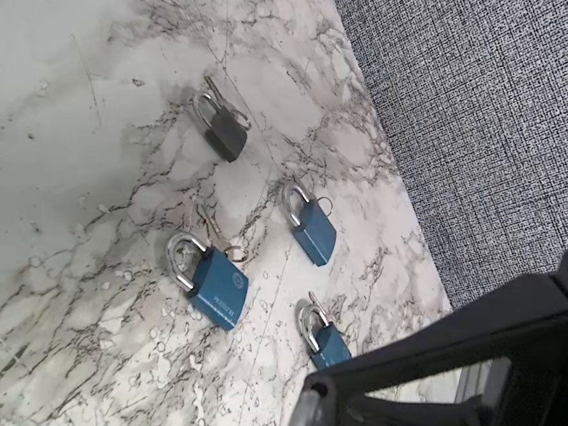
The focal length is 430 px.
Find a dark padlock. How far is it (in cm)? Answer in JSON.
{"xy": [226, 130], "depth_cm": 32.3}
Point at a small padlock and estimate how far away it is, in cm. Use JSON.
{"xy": [217, 289], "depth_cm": 26.2}
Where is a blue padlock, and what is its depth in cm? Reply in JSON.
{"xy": [324, 340], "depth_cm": 34.5}
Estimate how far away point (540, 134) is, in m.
0.619
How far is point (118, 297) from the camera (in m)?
0.223
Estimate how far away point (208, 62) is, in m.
0.348
